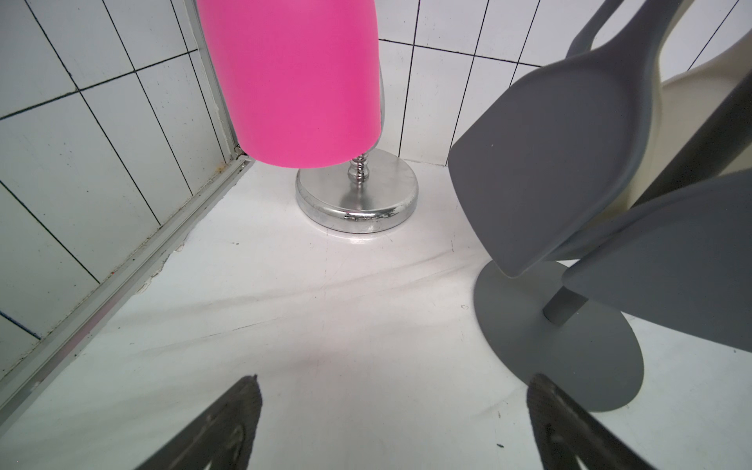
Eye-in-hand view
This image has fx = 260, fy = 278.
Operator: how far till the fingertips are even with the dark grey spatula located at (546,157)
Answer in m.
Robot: The dark grey spatula located at (546,157): 0.074m.
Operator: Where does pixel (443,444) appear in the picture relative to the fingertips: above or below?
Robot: In the picture, pixel (443,444) is below the fingertips.
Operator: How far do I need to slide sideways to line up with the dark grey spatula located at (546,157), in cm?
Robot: Should be 8.0cm right.
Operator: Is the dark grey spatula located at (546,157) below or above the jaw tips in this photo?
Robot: The dark grey spatula located at (546,157) appears above the jaw tips in the photo.
